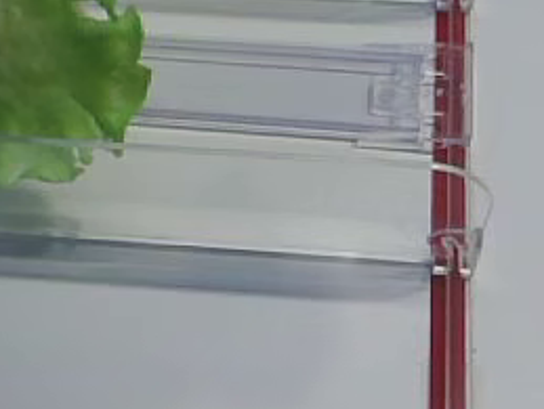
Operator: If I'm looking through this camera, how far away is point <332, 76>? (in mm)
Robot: The camera is 347 millimetres from point <332, 76>.
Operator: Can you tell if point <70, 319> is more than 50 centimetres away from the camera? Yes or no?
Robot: No
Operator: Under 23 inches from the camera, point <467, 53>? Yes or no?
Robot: Yes
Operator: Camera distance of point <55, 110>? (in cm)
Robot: 29.2 centimetres or so.
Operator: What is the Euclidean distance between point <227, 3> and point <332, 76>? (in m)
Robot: Close to 0.050 metres.
